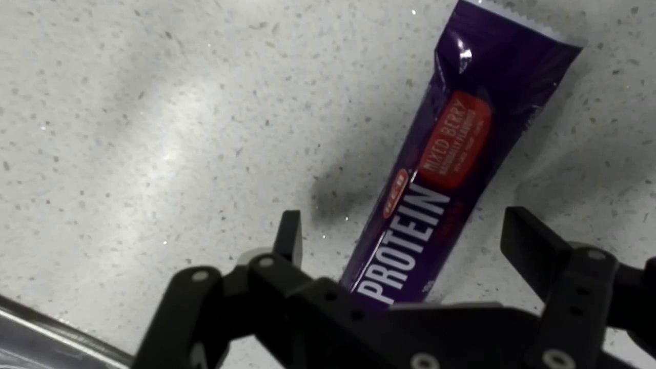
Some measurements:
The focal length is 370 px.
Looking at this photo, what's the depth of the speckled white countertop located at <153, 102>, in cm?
15.9
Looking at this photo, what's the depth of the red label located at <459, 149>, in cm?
14.2
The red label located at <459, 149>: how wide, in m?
0.020
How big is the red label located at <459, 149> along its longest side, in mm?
36
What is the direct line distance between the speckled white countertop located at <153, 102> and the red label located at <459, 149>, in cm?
12.7
